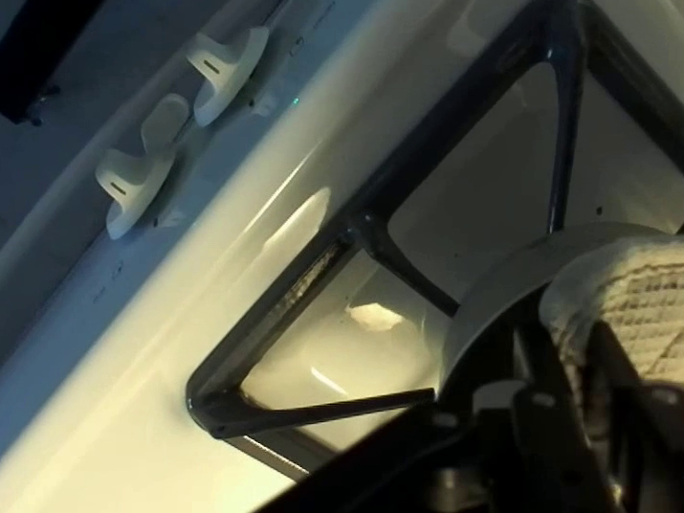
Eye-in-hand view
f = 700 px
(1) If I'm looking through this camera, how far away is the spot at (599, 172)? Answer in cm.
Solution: 33.6 cm
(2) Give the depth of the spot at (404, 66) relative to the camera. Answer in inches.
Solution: 11.2 in
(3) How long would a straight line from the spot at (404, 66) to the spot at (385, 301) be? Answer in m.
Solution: 0.126 m
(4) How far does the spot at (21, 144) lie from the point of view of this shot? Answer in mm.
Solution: 1207 mm
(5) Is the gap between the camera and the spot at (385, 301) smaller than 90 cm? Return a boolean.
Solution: true
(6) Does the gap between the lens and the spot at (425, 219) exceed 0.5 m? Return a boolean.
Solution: false
